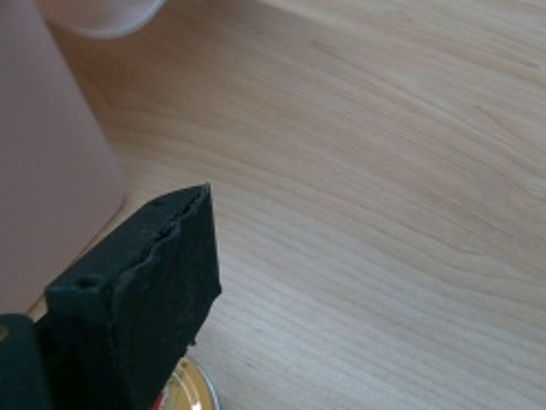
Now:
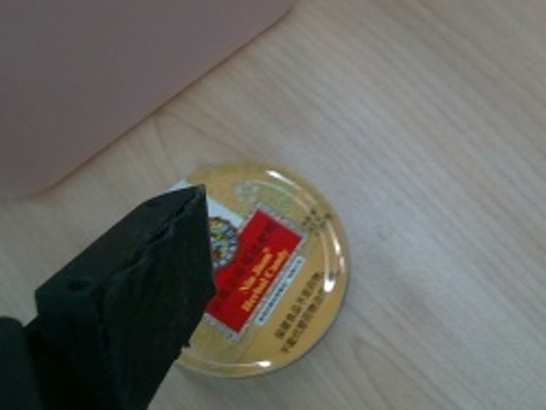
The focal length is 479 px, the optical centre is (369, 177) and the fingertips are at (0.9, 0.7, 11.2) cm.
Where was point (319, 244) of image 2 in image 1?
[181, 394]
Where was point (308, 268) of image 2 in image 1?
out of view
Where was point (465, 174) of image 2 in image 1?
[311, 284]
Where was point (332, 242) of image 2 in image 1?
[193, 387]
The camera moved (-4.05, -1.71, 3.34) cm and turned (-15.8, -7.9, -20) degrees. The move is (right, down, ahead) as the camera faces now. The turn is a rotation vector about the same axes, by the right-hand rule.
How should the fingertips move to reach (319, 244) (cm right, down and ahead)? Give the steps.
Match in image 1: (181, 394)
Lens distortion: small
Corrected for the turn = (181, 394) rotated by (15.8, 7.9, 20) degrees = (228, 189)
Disparity in x = 228 - 319 = -91 px
Pixels from centre = 228 - 369 = -141 px
Depth = (focal length · move right - pixels from centre · move ahead) / disparity = (479 · (-4.05) - (-141) · 3.34) / (-91) = (-1939.95 - (-470.94)) / (-91) = -1469.01 / (-91) = 16.1 cm
Right of the camera = (x - centre x) · depth / focal length = (319 - 369) · 16.1 / 479 = -1.7 cm
Down from the camera = (y - centre y) · depth / focal length = (244 - 177) · 16.1 / 479 = 2.3 cm
Offset = (right, down, depth) - fingertips = (-1.7, 2.3, 16.1) - (0.9, 0.7, 11.2) = (-2.6, 1.6, 4.9) cm
Between the fingers? no
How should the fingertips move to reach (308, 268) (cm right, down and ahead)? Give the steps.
Match in image 1: out of view, so can't triangulate
Estimated depth ≈ 15.4 cm
Right of the camera = (x - centre x) · depth / focal length = (308 - 369) · 15.4 / 479 = -2.0 cm
Down from the camera = (y - centre y) · depth / focal length = (268 - 177) · 15.4 / 479 = 2.9 cm
Offset = (right, down, depth) - fingertips = (-2.0, 2.9, 15.4) - (0.9, 0.7, 11.2) = (-2.9, 2.2, 4.2) cm
Between the fingers? no
